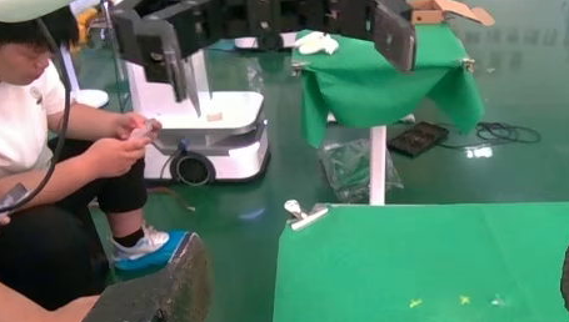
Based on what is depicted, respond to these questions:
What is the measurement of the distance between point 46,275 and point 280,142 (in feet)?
5.722

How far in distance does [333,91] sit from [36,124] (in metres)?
0.920

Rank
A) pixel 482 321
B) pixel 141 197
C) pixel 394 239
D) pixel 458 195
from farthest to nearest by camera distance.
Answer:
pixel 458 195 > pixel 141 197 > pixel 394 239 > pixel 482 321

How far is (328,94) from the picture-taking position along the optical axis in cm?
189.6

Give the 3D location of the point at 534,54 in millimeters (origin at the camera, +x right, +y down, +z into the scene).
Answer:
(1782, -764, 3781)

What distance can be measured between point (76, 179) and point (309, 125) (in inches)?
33.90

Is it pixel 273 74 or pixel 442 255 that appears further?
pixel 273 74

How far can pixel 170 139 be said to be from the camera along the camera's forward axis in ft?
8.206

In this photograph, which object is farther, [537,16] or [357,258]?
[537,16]

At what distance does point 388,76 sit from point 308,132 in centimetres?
36.3

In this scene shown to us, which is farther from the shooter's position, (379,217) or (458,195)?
(458,195)

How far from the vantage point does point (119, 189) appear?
182.7 centimetres

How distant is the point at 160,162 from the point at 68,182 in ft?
3.932

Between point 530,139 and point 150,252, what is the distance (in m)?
1.980

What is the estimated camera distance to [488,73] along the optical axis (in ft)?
11.632

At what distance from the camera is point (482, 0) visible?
194.17 inches

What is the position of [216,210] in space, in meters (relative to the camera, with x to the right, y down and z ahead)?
(-0.292, 0.224, 2.469)

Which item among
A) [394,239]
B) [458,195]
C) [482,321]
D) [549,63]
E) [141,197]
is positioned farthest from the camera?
[549,63]

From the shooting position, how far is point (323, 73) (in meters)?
1.863

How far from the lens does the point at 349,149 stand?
2.576 metres

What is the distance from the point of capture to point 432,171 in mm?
2584

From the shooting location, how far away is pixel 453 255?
2.629ft

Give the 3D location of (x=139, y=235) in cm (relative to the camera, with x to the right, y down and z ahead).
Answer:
(-51.6, 27.3, 202.2)
